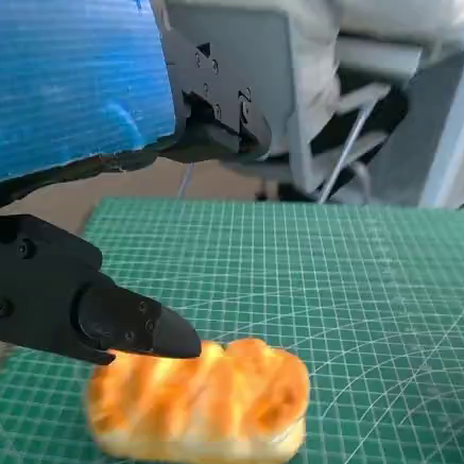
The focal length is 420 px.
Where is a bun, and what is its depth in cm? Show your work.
Position in the image: (223, 409)
Edge pixels: (86, 404), (308, 404)
Span in pixels = 308 - 86 = 222 px
Real span ≈ 9.5 cm
Distance = focal length × real span / span in pixels = 420 × 9.5 / 222 = 18.0 cm
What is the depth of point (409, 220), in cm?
37.2
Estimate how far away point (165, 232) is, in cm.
37.6
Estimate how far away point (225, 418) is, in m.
0.171
